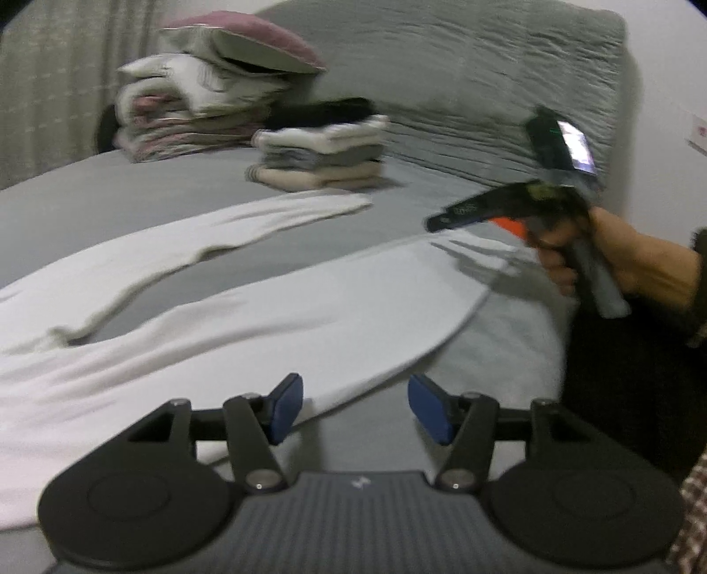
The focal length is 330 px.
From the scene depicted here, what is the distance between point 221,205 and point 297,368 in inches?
13.72

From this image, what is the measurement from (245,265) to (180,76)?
0.907 metres

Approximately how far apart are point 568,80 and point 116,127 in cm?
204.2

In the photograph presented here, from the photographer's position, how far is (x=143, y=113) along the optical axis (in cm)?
72.1

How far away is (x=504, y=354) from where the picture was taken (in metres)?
0.229

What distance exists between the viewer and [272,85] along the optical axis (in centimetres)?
89.2

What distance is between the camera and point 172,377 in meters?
0.168

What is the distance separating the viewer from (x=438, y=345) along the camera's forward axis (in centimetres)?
23.0

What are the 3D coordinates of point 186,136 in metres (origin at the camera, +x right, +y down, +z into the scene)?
(-0.554, -0.517, 0.832)

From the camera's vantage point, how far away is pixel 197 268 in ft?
0.930

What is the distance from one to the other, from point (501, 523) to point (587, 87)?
86.4cm

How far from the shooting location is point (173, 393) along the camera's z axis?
15.8 cm

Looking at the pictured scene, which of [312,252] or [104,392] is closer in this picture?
[104,392]

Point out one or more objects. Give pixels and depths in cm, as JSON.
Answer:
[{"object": "white garment", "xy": [248, 336], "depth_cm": 21.5}]

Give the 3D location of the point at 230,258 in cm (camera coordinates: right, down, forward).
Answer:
(-13.2, -4.2, 30.9)

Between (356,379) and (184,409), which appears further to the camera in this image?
(356,379)

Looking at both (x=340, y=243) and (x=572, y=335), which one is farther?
(x=340, y=243)

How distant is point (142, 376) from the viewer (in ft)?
0.541
